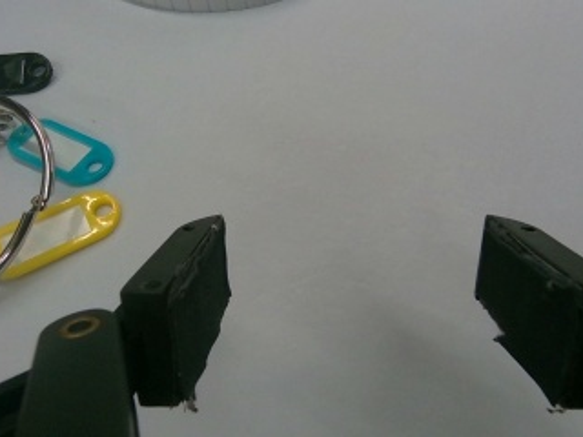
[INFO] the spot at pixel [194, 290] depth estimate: 0.076 m
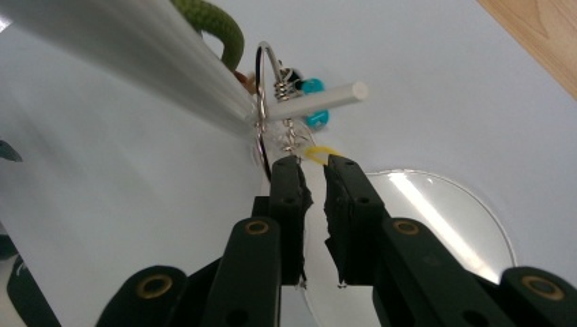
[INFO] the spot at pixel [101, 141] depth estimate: 0.303 m
